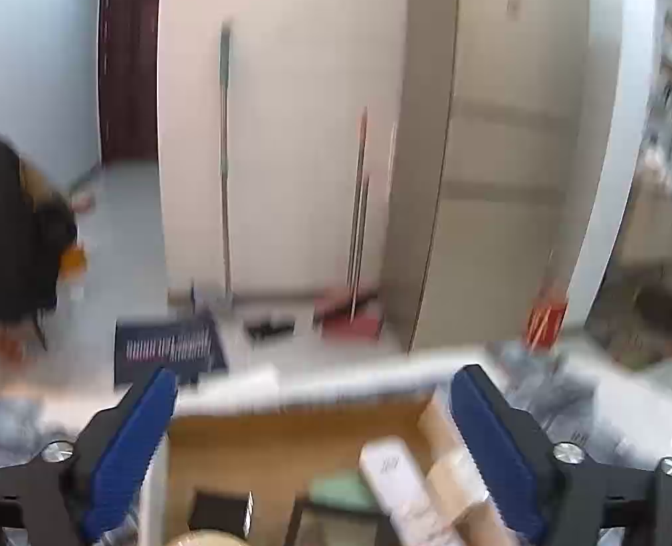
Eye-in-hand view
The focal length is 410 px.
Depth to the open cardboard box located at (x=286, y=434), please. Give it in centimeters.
33 cm
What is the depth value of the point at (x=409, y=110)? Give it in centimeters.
142 cm
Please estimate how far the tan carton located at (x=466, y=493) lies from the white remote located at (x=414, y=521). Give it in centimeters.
4 cm
